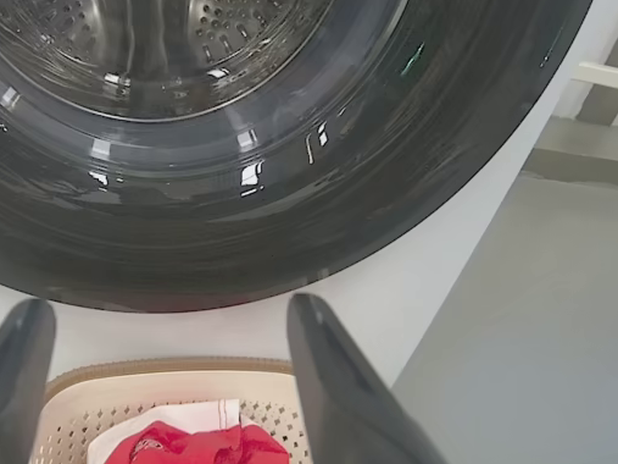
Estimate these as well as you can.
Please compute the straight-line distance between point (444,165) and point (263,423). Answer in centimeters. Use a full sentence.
Point (263,423) lies at a distance from point (444,165) of about 26.7 centimetres.
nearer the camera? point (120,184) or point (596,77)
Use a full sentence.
In the depth comparison of point (120,184) and point (596,77), the closer one is point (120,184).
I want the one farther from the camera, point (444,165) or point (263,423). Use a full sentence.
Checking point (444,165) against point (263,423), the farther from the camera turns out to be point (263,423).
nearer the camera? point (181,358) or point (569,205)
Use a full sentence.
Of point (181,358) and point (569,205), the shallower in depth is point (181,358).
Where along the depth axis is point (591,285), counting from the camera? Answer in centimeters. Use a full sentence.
The depth of point (591,285) is 119.5 centimetres.
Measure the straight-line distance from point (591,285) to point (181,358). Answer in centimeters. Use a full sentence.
The estimated distance from point (181,358) to point (591,285) is 92.4 centimetres.
